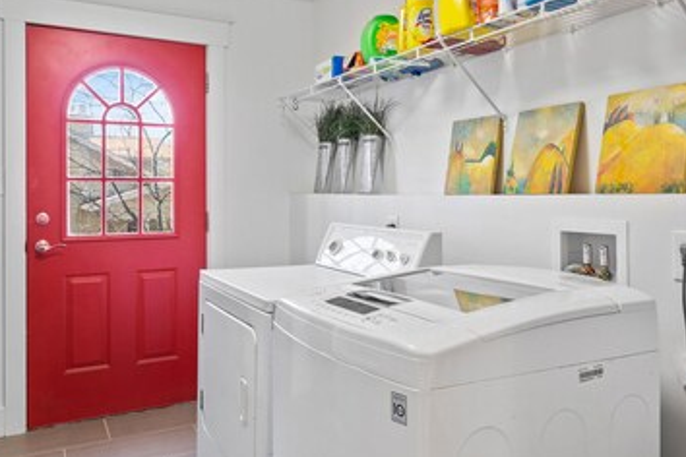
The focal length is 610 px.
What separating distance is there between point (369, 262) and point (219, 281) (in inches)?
22.0

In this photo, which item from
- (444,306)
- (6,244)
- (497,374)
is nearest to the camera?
(497,374)

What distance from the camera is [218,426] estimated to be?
207cm

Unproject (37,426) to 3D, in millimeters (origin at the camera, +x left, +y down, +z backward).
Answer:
(1468, 947, -2997)

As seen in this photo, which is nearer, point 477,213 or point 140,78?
point 477,213

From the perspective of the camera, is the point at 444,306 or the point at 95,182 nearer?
the point at 444,306

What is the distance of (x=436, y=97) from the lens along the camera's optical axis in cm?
246

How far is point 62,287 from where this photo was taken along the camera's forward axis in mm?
3016

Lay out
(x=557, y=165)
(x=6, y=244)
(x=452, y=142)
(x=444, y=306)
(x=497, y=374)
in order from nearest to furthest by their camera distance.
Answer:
1. (x=497, y=374)
2. (x=444, y=306)
3. (x=557, y=165)
4. (x=452, y=142)
5. (x=6, y=244)

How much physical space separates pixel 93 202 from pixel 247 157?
837 millimetres

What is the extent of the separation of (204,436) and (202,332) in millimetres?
376

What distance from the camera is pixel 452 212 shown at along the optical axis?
219 centimetres

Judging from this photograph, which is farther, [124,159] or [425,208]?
[124,159]

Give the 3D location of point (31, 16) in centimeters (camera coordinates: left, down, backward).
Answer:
(148, -101, -282)

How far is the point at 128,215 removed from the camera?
3157 mm

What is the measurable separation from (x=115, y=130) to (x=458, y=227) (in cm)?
190

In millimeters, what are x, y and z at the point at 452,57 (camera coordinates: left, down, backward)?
(-379, -596, -2058)

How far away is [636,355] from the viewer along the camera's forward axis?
1.30m

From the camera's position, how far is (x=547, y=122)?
191 centimetres

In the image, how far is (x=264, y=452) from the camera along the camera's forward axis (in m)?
1.72

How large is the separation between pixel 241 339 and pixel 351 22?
1.93 m

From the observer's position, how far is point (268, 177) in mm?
3469

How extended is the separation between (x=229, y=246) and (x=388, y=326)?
2.31 m
